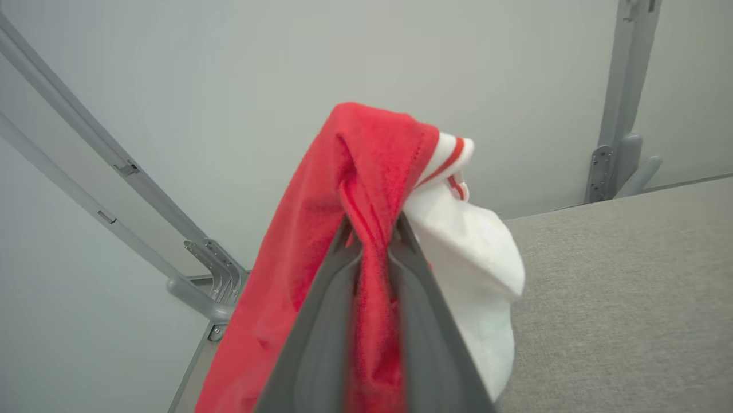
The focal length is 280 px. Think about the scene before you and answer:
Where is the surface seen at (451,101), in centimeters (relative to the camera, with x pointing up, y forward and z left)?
(17.2, 50.5, -15.6)

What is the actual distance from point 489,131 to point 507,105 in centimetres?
5.5

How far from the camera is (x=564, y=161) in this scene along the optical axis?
55.9 centimetres

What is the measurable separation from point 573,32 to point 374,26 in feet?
1.01

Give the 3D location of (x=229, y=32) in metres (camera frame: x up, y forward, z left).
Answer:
(0.277, 0.465, 0.230)

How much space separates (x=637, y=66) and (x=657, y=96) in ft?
0.27

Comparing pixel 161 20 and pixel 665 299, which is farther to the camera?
pixel 161 20

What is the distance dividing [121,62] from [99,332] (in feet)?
1.68

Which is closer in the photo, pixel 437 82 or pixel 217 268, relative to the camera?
pixel 437 82

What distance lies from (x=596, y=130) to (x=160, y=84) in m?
0.84

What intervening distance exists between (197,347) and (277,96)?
649 millimetres

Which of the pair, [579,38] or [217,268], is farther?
[217,268]

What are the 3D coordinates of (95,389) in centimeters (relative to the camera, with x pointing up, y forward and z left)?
(-35.0, 46.8, 48.8)

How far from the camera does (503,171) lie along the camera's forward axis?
58.5 cm

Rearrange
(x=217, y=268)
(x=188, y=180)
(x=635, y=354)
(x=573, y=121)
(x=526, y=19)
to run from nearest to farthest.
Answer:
(x=635, y=354)
(x=526, y=19)
(x=573, y=121)
(x=188, y=180)
(x=217, y=268)

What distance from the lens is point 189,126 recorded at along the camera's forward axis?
582mm

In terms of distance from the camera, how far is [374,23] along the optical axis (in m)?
0.44

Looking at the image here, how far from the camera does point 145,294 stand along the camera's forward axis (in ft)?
1.95

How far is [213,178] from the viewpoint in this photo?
662 millimetres

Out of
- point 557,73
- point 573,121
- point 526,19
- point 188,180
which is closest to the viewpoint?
point 526,19

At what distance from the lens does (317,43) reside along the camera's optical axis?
18.26 inches

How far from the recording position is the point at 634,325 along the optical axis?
204mm

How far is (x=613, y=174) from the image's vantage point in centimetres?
56.7
